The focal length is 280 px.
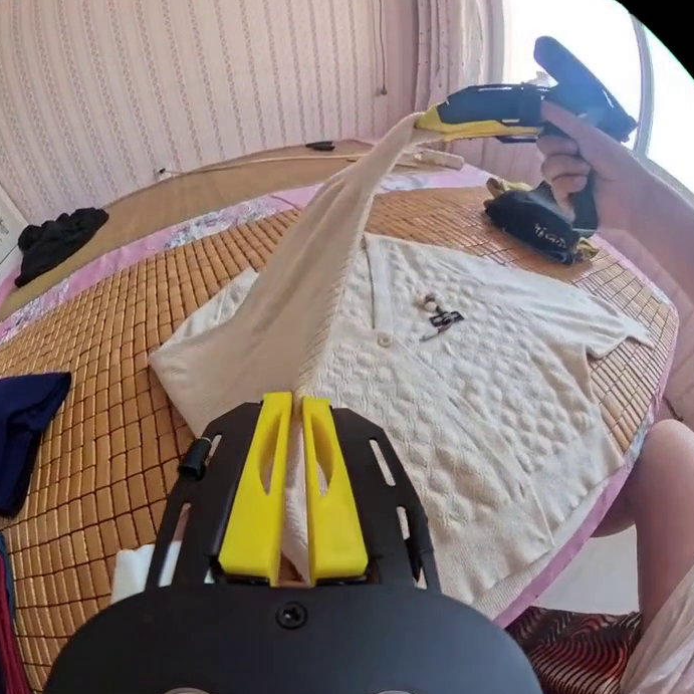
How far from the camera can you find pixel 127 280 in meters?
0.54

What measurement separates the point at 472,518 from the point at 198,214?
1.01 m

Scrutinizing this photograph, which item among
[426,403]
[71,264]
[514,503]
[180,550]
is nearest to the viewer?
[180,550]

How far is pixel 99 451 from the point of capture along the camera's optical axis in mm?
262

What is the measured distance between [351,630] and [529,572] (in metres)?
0.30

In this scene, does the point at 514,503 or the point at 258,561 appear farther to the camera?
the point at 514,503

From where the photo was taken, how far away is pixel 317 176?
989mm

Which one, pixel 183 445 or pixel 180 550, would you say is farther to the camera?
pixel 183 445

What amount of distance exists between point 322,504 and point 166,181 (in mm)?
1822

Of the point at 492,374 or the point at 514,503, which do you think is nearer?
the point at 514,503

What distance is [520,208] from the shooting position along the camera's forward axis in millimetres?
639

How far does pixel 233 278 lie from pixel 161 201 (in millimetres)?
881

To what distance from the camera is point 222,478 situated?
70 millimetres

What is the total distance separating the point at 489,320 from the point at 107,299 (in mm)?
763

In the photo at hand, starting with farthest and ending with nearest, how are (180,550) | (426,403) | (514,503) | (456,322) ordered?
(456,322)
(426,403)
(514,503)
(180,550)

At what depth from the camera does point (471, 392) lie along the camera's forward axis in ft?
1.10

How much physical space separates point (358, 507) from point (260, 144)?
1985 mm

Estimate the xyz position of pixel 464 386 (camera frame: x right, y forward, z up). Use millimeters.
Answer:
(150, 344, -45)

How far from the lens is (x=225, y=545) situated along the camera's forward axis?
5.3 centimetres

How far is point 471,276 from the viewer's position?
0.51m

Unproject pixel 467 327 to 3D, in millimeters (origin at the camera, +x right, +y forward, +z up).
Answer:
(182, 416, 32)

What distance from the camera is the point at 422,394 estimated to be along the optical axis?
33.0cm

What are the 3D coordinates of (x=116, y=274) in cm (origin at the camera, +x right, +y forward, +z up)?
(-58.0, 56.9, 21.4)
